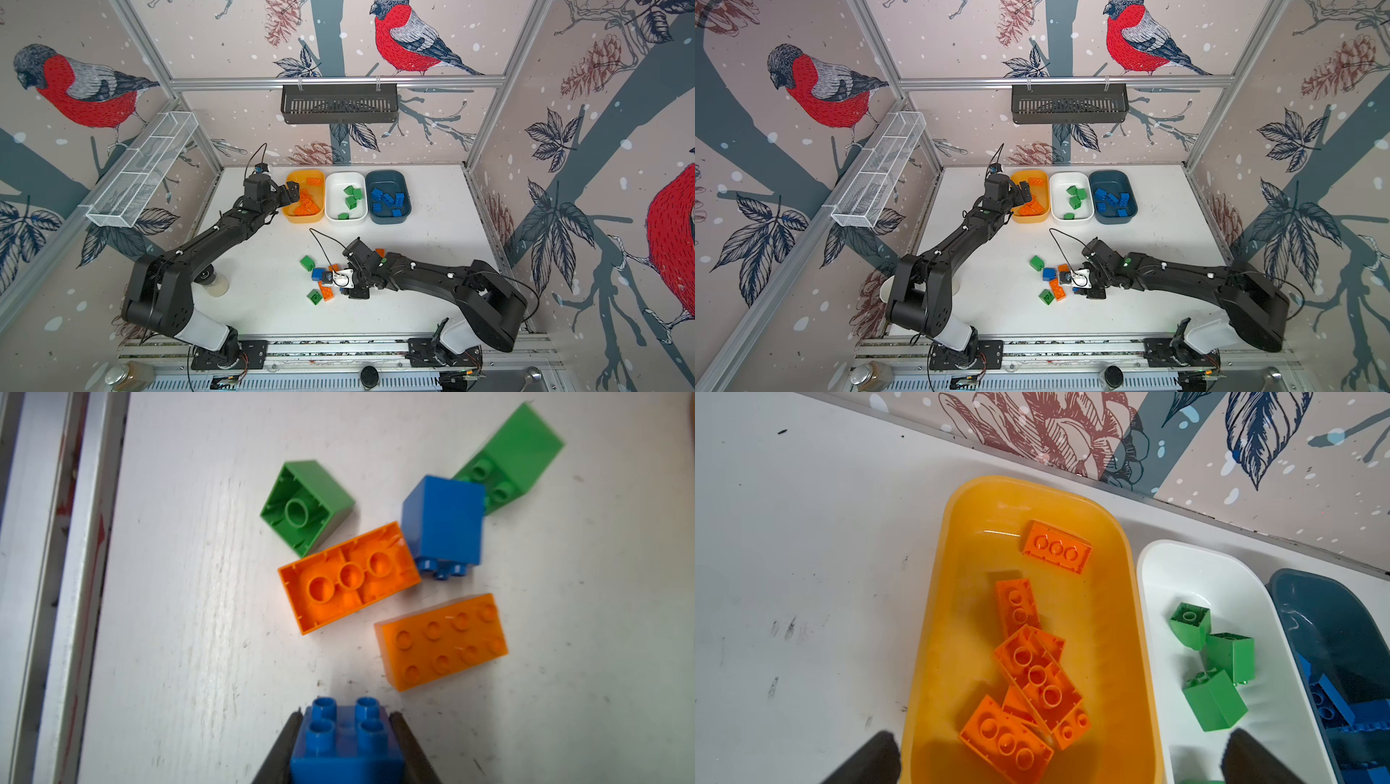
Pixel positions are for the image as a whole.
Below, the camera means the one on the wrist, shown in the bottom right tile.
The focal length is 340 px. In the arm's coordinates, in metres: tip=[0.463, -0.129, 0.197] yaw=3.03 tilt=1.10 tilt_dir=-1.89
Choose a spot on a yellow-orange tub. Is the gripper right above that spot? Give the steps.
Yellow-orange tub: pixel (939, 665)
Spot straight below the gripper: (959, 777)
Gap right in the image ≈ -0.027 m
Gap up in the image ≈ 0.066 m
Image right, in the arm's axes = (cos(yaw), sin(yaw)) = (cos(3.03), sin(3.03)) = (-0.994, 0.111)
Image up, in the arm's axes = (-sin(yaw), cos(yaw)) = (-0.111, -0.994)
Move = gap right · image right + gap up · image up = -0.027 · (-0.994, 0.111) + 0.066 · (-0.111, -0.994) = (0.020, -0.069) m
Goal = tip + move = (0.463, -0.129) + (0.020, -0.069) = (0.483, -0.198) m
Length of the move = √(0.020² + (-0.069)²) = 0.072 m
Lined up (within 0.02 m)? 0.072 ≥ 0.02, so no
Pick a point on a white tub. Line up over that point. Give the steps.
White tub: pixel (1178, 571)
Spot straight below the gripper: (959, 777)
Gap right in the image ≈ 0.198 m
Gap up in the image ≈ 0.174 m
Image right, in the arm's axes = (cos(yaw), sin(yaw)) = (cos(3.03), sin(3.03)) = (-0.994, 0.111)
Image up, in the arm's axes = (-sin(yaw), cos(yaw)) = (-0.111, -0.994)
Move = gap right · image right + gap up · image up = 0.198 · (-0.994, 0.111) + 0.174 · (-0.111, -0.994) = (-0.216, -0.151) m
Goal = tip + move = (0.463, -0.129) + (-0.216, -0.151) = (0.247, -0.280) m
Length of the move = √((-0.216)² + (-0.151)²) = 0.264 m
Lined up before moving (within 0.02 m)? 0.264 ≥ 0.02, so no
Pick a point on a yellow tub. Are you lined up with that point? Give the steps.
Yellow tub: pixel (976, 571)
Spot straight below the gripper: (959, 777)
Gap right in the image ≈ -0.008 m (measured in the arm's xy plane; from this camera angle, the point appears right of the landing spot)
Gap up in the image ≈ 0.147 m
Image right, in the arm's axes = (cos(yaw), sin(yaw)) = (cos(3.03), sin(3.03)) = (-0.994, 0.111)
Image up, in the arm's axes = (-sin(yaw), cos(yaw)) = (-0.111, -0.994)
Move = gap right · image right + gap up · image up = -0.008 · (-0.994, 0.111) + 0.147 · (-0.111, -0.994) = (-0.008, -0.147) m
Goal = tip + move = (0.463, -0.129) + (-0.008, -0.147) = (0.455, -0.276) m
Length of the move = √((-0.008)² + (-0.147)²) = 0.147 m
Lined up (within 0.02 m)? 0.147 ≥ 0.02, so no
